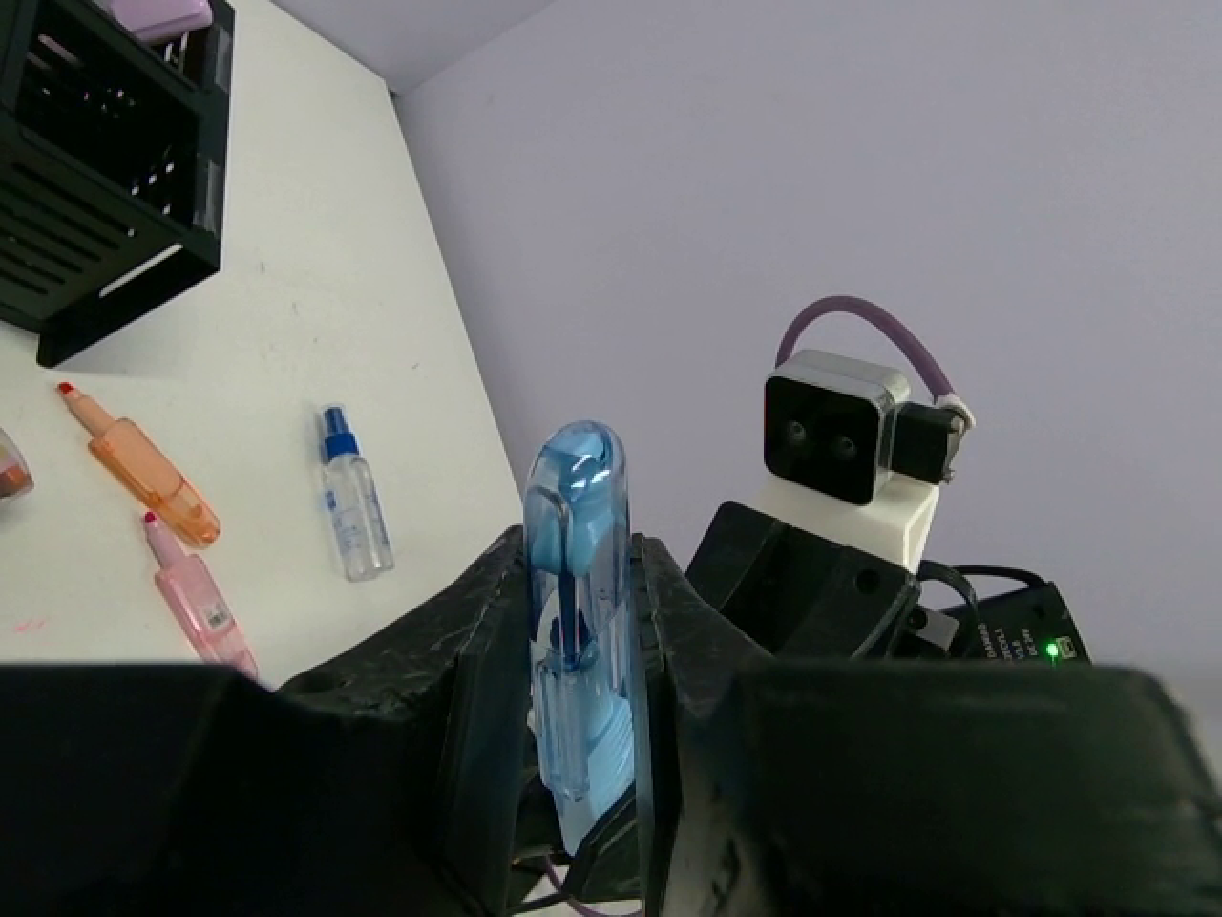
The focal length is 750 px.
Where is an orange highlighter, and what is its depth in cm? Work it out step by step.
Position in the image: (121, 444)
Opposite edges: (59, 385), (213, 539)
Apparent size = √((213 - 59)² + (539 - 385)²) = 218 px
Actual size ≈ 11.2 cm
Distance from the camera = focal length · actual size / apparent size = 750 · 11.2 / 218 = 38.5 cm
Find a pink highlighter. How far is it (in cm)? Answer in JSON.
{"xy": [184, 581], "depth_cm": 41.0}
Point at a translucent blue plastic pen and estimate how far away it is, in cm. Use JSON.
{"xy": [575, 505], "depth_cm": 11.5}
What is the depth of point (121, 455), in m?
0.400
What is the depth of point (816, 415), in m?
0.242
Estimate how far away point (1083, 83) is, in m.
0.658
